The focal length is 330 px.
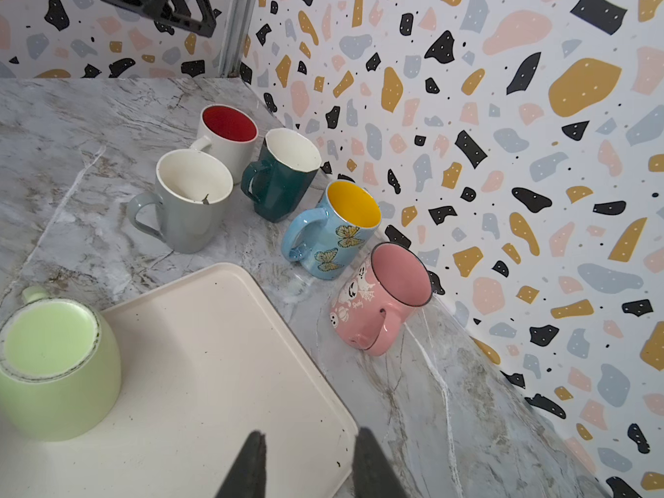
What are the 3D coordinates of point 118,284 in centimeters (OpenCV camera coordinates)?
(-23.7, 3.7, 35.0)

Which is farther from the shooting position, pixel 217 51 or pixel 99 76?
pixel 217 51

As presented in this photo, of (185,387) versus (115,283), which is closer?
(185,387)

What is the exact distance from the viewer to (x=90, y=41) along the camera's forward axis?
548 mm

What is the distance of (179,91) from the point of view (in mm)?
606

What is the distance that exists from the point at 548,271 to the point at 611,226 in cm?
9.0

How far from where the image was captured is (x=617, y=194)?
0.432m

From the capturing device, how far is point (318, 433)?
1.164 feet

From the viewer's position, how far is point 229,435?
313 mm

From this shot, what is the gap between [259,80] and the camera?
0.737 metres

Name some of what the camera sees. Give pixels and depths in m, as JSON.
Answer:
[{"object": "green mug", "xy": [56, 369], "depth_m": 0.199}]

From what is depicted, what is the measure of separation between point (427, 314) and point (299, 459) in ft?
1.024

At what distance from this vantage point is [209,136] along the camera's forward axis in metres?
0.453

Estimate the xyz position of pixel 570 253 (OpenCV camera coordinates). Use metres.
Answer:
(0.328, 0.006, 0.481)

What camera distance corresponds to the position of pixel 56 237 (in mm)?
348

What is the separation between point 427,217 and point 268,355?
363mm

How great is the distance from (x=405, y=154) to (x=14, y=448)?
1.929 ft
